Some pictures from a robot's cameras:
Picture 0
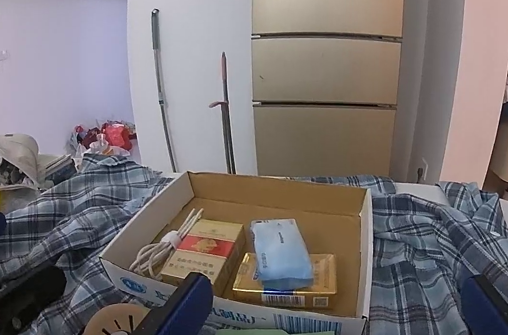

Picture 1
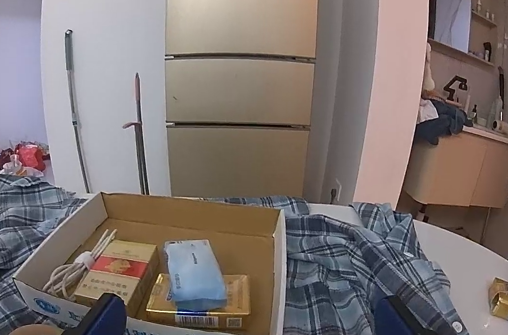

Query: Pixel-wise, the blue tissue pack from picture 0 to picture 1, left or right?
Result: left
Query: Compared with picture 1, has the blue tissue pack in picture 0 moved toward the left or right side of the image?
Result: right
